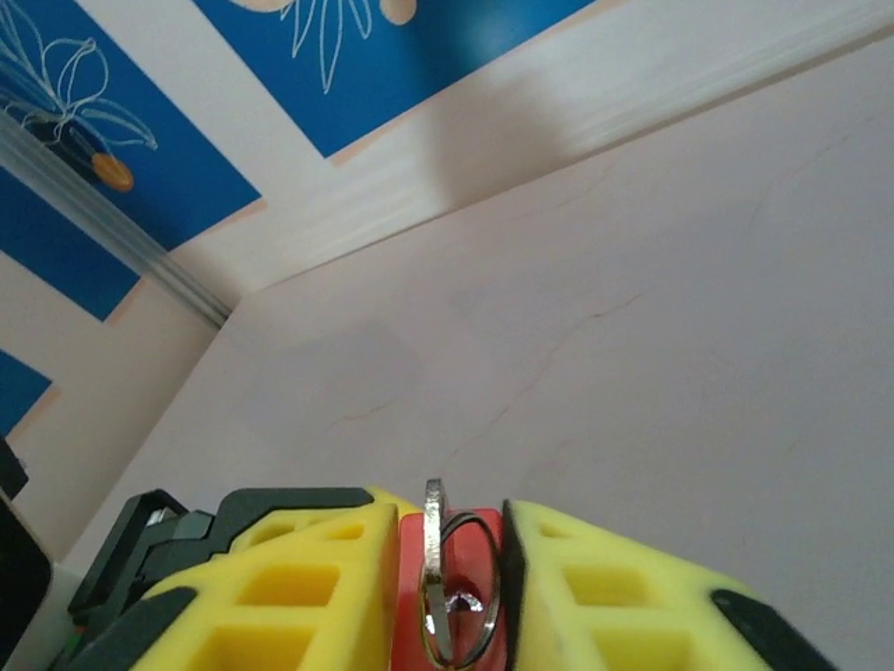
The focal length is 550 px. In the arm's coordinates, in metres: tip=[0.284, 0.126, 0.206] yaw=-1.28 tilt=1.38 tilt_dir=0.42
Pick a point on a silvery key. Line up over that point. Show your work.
Silvery key: pixel (435, 559)
Going straight down, the gripper lands at: (476, 551)
Error right in the image ≈ 0.000 m
Error up in the image ≈ -0.007 m
Image right, in the arm's axes = (cos(yaw), sin(yaw)) = (cos(-1.28), sin(-1.28)) = (0.287, -0.958)
Image up, in the arm's axes = (-sin(yaw), cos(yaw)) = (0.958, 0.287)
Move = error right · image right + error up · image up = 0.000 · (0.287, -0.958) + (-0.007) · (0.958, 0.287) = (-0.007, -0.002) m
Target = tip + move = (0.284, 0.126) + (-0.007, -0.002) = (0.277, 0.124) m
Distance to move = √((-0.007)² + (-0.002)²) = 0.007 m
Lined up before moving (within 0.02 m)? 0.007 < 0.02, so yes
